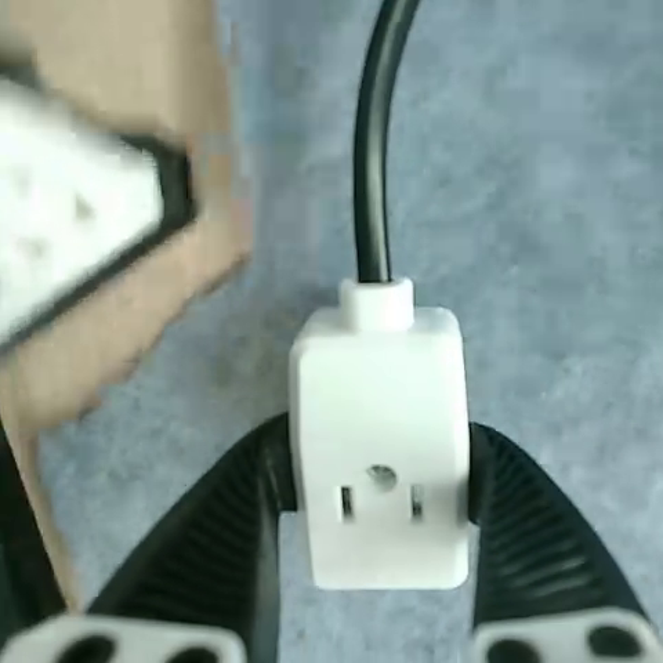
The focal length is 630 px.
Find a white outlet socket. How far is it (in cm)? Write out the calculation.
Position in the image: (381, 442)
Edge pixels: (379, 285), (379, 589)
Size in the image = 589 − 285 = 304 px
True size ≈ 5.7 cm
Depth = focal length × true size / size in the image = 630 × 5.7 / 304 = 11.8 cm
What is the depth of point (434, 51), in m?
0.116
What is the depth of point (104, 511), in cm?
15.1
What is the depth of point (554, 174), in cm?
12.5
